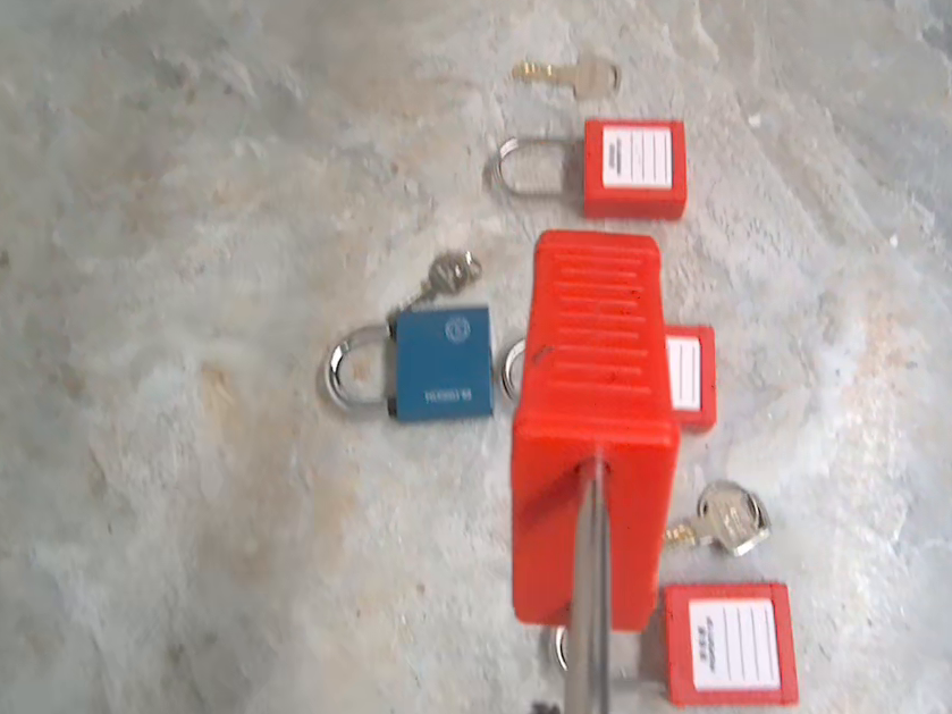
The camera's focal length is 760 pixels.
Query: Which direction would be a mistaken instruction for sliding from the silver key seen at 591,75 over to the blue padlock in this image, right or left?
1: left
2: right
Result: 2
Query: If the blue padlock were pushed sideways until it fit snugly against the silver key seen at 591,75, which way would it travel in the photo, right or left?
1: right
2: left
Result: 1
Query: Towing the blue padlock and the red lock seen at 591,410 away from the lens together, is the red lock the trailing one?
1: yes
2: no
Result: 1
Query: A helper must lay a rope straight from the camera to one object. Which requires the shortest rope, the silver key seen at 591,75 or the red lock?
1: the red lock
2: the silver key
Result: 1
